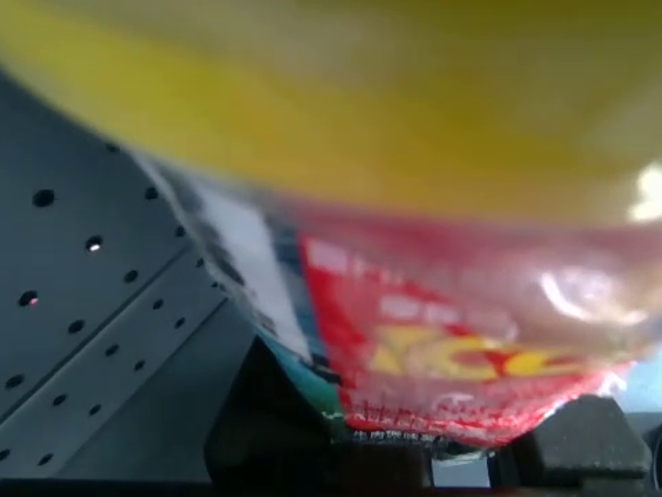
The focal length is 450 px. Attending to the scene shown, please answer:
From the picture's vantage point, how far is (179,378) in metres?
0.221

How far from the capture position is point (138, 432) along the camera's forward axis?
211mm

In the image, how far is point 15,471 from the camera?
0.182 metres

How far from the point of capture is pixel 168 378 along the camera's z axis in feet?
0.720

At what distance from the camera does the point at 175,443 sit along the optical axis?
0.214 meters

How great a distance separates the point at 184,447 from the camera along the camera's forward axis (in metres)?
0.215

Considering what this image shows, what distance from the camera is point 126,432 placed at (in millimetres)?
210
